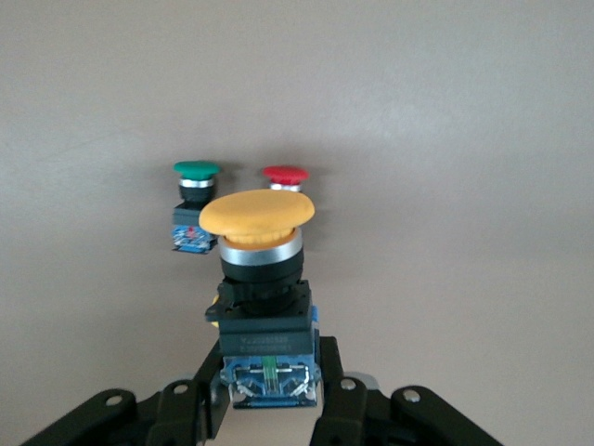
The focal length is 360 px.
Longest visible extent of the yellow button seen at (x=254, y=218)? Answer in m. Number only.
0.041
